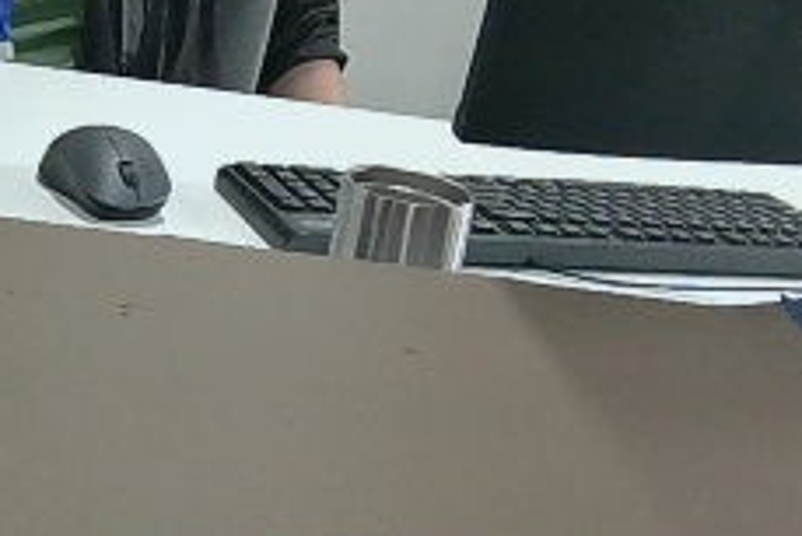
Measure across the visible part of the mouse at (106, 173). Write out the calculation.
True size ≈ 7.9 cm
Endpoints: (40, 173), (166, 173)
Size in the image = 166 − 40 = 126 px
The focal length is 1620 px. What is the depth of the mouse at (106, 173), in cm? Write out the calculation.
Depth = focal length × true size ÷ size in the image = 1620 × 7.9 ÷ 126 = 101.6 cm
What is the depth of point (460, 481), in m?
0.47
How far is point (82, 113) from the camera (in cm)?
119.6
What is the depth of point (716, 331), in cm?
63.1
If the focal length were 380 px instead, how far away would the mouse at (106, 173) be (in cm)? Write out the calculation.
Depth = focal length × true size ÷ size in the image = 380 × 7.9 ÷ 126 = 23.8 cm
